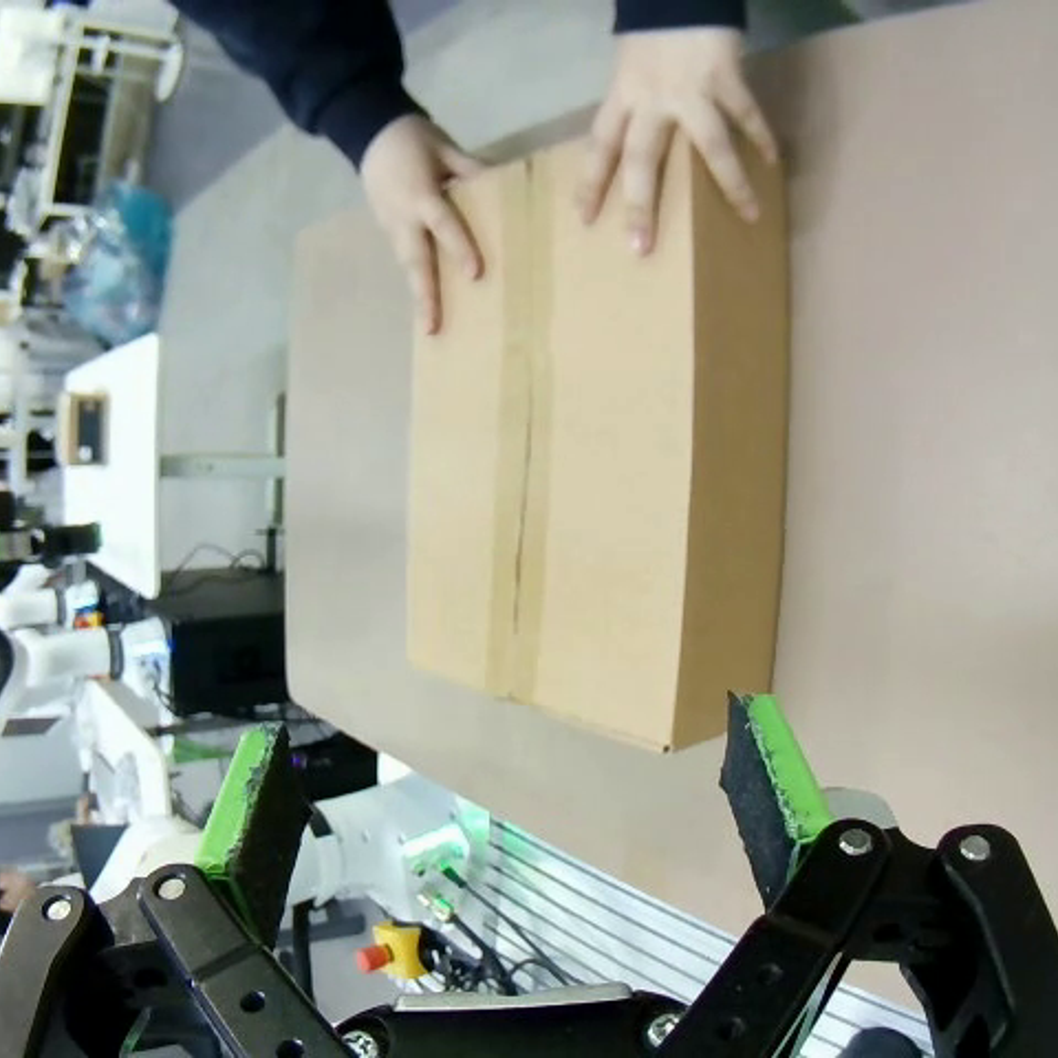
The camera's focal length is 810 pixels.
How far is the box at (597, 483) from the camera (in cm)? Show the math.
Actual span: about 29.4 cm
Edge pixels: (591, 728), (604, 213)
Apparent span = sqrt((604 - 591)^2 + (728 - 213)^2) = 515 px
Depth = focal length * actual span / apparent span = 810 * 29.4 / 515 = 46.2 cm
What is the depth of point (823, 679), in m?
0.45
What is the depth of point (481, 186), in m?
0.51
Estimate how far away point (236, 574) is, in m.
2.44
